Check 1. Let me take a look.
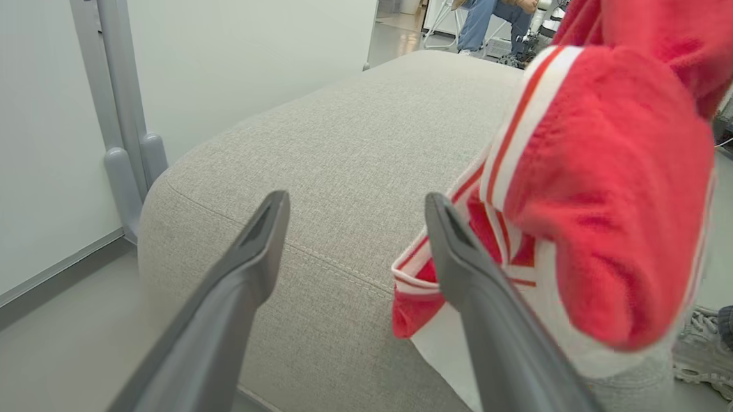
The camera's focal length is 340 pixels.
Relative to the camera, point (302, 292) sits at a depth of 28.5 centimeters.
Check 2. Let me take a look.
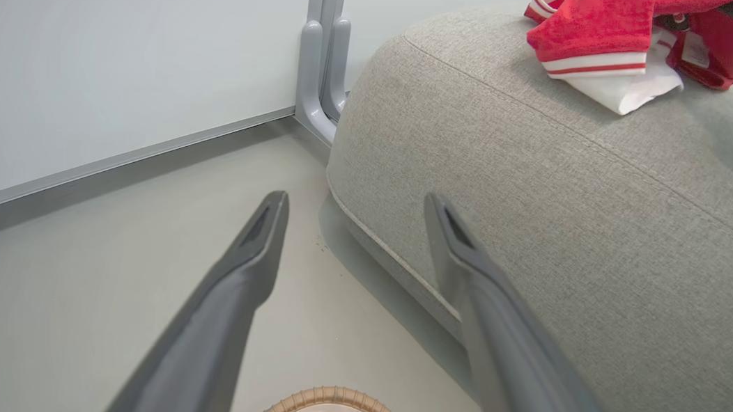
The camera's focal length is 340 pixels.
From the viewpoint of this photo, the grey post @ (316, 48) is 55.2 centimeters away.
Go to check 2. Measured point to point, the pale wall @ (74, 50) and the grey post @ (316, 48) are 33.8 centimeters apart.
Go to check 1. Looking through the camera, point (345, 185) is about 33.7 centimeters away.
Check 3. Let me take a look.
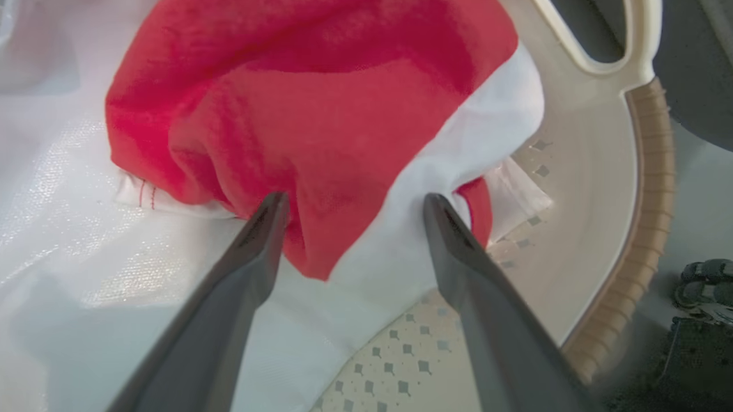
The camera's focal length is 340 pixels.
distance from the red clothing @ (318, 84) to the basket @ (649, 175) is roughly 12.9 centimeters
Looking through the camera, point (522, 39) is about 14.6 centimeters away.
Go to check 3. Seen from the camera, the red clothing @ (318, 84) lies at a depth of 10.9 centimeters.
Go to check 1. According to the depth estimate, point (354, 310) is 27.5 centimeters from the camera.
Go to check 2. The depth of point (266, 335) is 40.9 centimeters.
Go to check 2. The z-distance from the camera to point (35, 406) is 30.4 centimeters.
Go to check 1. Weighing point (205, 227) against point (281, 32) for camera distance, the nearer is point (205, 227).
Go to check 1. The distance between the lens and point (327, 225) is 30.2 centimeters.
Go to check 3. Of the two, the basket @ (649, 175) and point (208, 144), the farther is the basket @ (649, 175).
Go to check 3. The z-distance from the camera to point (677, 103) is 27.2 centimeters.
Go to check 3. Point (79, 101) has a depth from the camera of 13.3 centimeters.
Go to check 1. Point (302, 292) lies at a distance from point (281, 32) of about 70.7 centimeters.
